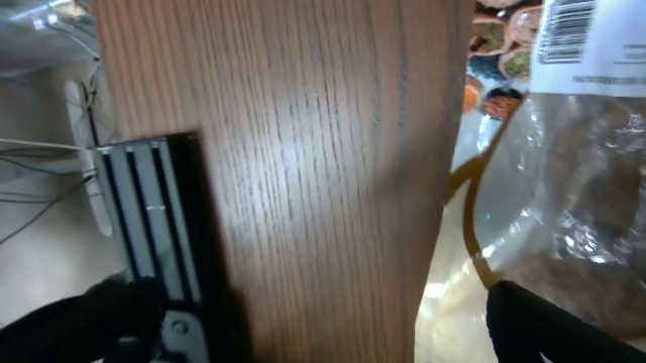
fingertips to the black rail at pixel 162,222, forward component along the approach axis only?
about 9.6 cm
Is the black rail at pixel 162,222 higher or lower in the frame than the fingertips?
higher
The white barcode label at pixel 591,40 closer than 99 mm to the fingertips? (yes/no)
no
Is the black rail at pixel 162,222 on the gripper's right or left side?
left
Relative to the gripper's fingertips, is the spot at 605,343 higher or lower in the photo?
lower
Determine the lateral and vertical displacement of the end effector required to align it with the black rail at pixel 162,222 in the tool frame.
left by 9.8 cm and down by 3.7 cm
